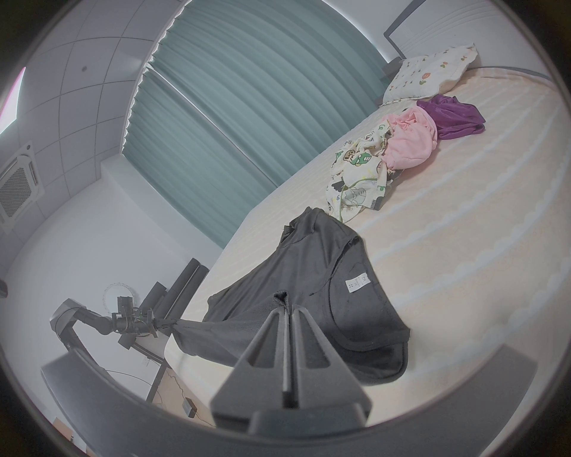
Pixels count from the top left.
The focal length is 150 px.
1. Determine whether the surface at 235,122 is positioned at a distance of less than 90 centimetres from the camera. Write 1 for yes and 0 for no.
0
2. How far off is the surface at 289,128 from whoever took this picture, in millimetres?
The camera is 1328 millimetres from the surface at 289,128.
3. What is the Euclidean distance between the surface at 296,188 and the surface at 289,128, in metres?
Around 0.879 metres, point to point.
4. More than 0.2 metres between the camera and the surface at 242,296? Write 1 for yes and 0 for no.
1
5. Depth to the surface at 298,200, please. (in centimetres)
Roughly 65.6 centimetres.
